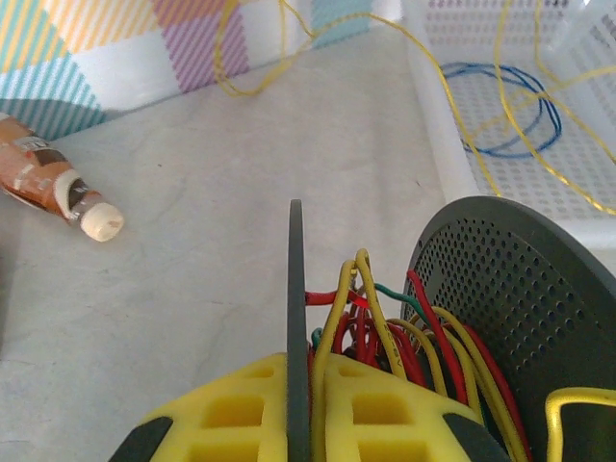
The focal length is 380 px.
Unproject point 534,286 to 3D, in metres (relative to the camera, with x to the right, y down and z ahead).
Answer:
(0.066, 0.015, 0.106)

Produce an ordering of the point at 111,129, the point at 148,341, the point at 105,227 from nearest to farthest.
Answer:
the point at 148,341, the point at 105,227, the point at 111,129

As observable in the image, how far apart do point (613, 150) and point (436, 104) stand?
249 millimetres

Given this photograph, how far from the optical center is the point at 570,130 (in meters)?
0.41

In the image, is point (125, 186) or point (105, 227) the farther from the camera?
point (125, 186)

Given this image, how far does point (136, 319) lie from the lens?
310 mm

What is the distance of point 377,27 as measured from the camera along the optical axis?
50.8 centimetres

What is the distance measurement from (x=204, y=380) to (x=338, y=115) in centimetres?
30.5

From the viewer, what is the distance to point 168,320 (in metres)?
0.31

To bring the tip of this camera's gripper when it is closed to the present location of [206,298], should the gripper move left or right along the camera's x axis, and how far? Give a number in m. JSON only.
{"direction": "left", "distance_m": 0.082}

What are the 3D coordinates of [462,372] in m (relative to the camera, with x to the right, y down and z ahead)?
(0.049, 0.043, 0.114)

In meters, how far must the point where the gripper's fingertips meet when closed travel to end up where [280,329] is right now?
0.22

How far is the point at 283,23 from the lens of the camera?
43.8 cm

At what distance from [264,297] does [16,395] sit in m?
0.20

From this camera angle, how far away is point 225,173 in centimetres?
38.5

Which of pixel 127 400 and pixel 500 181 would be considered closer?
pixel 127 400

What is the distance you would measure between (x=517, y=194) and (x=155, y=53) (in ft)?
1.30

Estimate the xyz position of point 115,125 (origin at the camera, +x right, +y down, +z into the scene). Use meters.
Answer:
(-0.206, -0.118, 0.415)

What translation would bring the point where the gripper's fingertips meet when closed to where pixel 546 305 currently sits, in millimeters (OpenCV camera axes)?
(65, -15, 9)

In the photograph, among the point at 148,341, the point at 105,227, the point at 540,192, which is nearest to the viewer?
the point at 148,341

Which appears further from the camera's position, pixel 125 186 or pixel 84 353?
pixel 125 186

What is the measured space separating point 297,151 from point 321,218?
8.7 cm

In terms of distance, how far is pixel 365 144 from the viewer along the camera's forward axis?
40.6 cm

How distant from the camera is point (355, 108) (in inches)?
17.04

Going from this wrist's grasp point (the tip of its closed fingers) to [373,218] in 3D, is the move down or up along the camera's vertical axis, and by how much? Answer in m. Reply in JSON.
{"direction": "up", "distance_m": 0.049}

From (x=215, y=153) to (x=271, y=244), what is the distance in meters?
0.12

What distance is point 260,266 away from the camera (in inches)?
13.21
